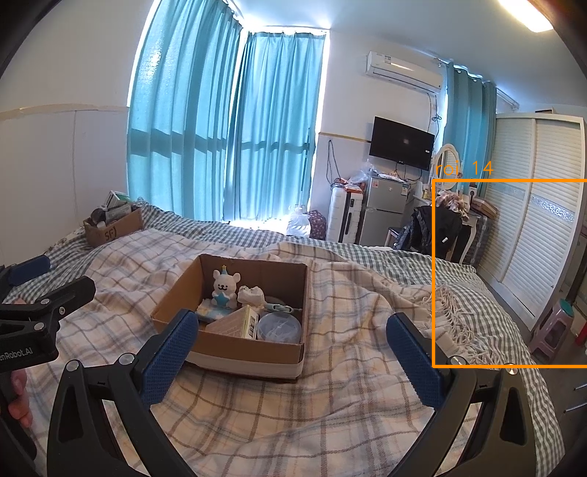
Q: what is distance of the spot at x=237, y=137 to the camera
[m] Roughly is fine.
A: 2.2
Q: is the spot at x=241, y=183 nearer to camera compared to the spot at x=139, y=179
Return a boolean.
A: false
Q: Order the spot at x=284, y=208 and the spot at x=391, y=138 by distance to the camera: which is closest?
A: spot at x=391, y=138
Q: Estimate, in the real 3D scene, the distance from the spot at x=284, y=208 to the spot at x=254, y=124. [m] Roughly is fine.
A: 1.0
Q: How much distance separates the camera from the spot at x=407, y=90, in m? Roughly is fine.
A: 1.8
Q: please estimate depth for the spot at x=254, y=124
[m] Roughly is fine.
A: 2.2
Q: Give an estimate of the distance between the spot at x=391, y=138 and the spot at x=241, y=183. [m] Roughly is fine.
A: 1.7
